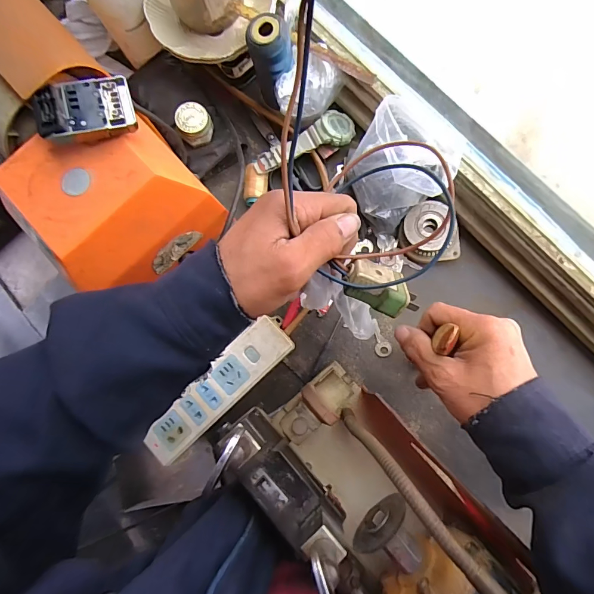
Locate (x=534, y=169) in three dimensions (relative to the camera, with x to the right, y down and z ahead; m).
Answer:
(0.786, -0.424, 1.236)

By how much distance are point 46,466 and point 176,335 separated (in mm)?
103

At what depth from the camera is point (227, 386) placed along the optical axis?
40.3 centimetres

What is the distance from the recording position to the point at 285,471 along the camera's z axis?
332mm

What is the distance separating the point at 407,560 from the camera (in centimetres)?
28.5

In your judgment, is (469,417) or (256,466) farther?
(256,466)

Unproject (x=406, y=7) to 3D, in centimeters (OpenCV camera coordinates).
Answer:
(34.6, -91.6, 117.9)

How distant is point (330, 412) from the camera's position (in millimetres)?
300

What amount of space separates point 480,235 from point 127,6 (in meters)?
0.449

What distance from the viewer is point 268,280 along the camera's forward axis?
22.1cm

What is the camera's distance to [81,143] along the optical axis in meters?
0.303

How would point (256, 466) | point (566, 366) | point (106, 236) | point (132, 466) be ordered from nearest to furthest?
point (106, 236) → point (256, 466) → point (566, 366) → point (132, 466)

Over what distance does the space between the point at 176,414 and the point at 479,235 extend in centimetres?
38.6

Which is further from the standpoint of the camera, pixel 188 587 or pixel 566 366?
pixel 566 366

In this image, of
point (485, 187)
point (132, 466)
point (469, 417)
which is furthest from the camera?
point (132, 466)

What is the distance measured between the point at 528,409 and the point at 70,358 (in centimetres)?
29.0

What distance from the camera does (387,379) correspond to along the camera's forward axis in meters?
0.426

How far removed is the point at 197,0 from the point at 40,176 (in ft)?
0.783

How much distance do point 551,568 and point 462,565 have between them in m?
0.063

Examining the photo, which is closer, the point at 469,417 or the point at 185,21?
the point at 469,417

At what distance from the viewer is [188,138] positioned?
0.428 metres

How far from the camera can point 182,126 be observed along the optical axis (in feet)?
1.353

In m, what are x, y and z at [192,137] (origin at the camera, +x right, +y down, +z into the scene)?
(-0.118, -0.181, 0.423)
